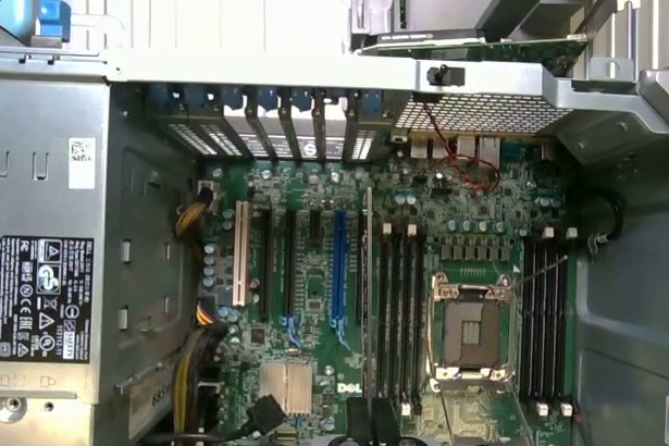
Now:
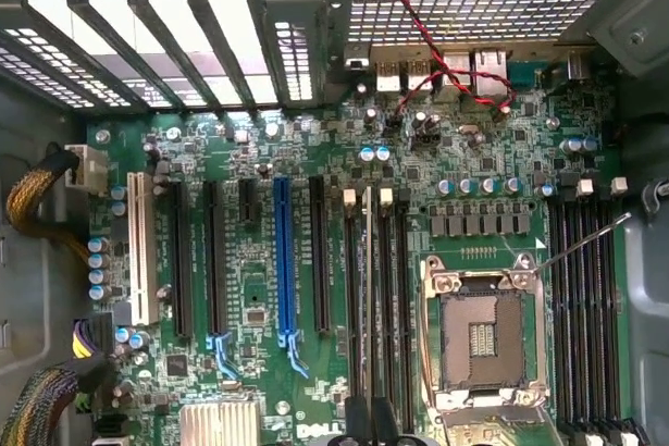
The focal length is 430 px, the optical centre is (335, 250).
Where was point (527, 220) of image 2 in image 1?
[508, 251]
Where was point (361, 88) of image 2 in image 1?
[400, 154]
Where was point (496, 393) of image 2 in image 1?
[478, 370]
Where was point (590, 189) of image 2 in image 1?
[551, 235]
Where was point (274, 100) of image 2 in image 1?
[339, 157]
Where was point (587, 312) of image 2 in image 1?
[546, 319]
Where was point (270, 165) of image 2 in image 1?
[332, 201]
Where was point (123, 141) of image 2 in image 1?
[231, 177]
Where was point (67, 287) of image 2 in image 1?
[189, 276]
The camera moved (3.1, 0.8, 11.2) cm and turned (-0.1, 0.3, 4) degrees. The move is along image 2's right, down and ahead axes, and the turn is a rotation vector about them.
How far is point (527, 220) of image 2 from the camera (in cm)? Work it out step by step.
Same point in image 1: (508, 251)
Lens distortion: small
Corrected for the turn = (508, 251) rotated by (0.1, -0.3, -4) degrees = (505, 238)
Disparity in x = 505 - 527 = -22 px
Pixels from centre = 505 - 335 = 170 px
Depth = (focal length · move right - pixels from centre · move ahead) / disparity = (430 · 3.1 - 170 · 11.2) / (-22) = (1333 - 1904) / (-22) = -571 / (-22) = 26.0 cm
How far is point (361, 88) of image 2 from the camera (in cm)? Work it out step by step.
Same point in image 1: (400, 154)
Lens distortion: small
Corrected for the turn = (400, 154) rotated by (0.1, -0.3, -4) degrees = (391, 149)
Disparity in y = 149 - 88 = 61 px
Pixels from centre = 149 - 250 = -101 px
Depth = (focal length · move down - pixels from centre · move ahead) / disparity = (430 · 0.8 - (-101) · 11.2) / 61 = (344 - (-1131.2)) / 61 = 1475.2 / 61 = 24.2 cm
